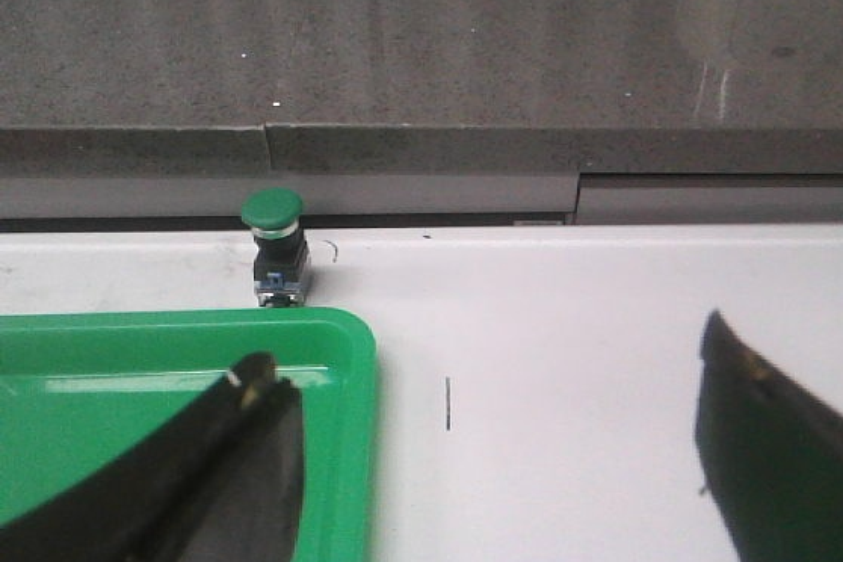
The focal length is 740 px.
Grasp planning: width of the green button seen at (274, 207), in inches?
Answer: About 1.4 inches.
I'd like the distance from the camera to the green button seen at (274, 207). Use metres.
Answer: About 0.473 metres.
